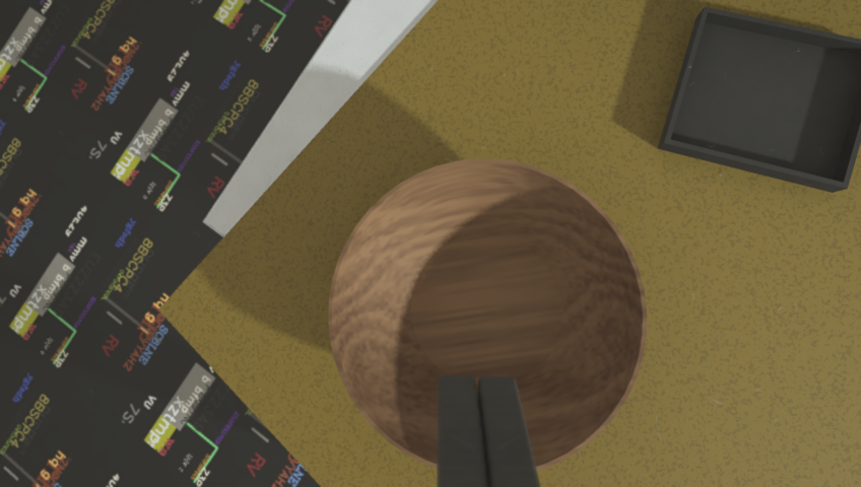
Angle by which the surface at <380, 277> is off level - 52°
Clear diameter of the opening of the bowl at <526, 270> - 0.12 meters
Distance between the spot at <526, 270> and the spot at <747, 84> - 0.13 meters
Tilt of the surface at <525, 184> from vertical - 26°
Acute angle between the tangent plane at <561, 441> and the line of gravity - 20°
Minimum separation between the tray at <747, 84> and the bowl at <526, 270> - 0.05 meters
